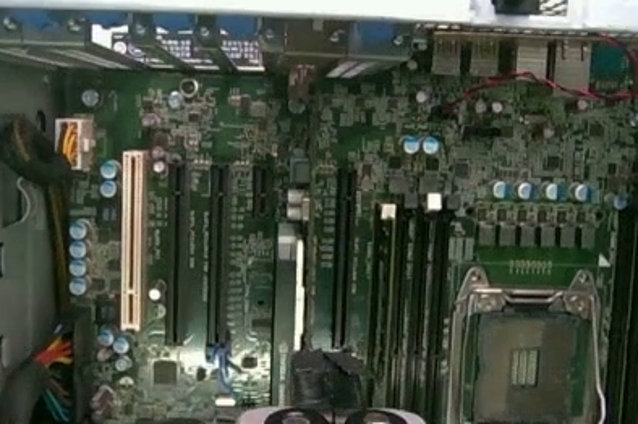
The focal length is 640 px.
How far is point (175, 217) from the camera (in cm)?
31.1
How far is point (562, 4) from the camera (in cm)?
16.3
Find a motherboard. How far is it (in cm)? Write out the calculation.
Position in the image: (413, 217)
Opposite edges: (70, 226), (615, 245)
Span in the image = √((615 − 70)² + (245 − 226)²) = 545 px
Physical span ≈ 27.2 cm
Depth = focal length × physical span ÷ span in the image = 640 × 27.2 ÷ 545 = 31.9 cm
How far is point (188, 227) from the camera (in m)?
0.31
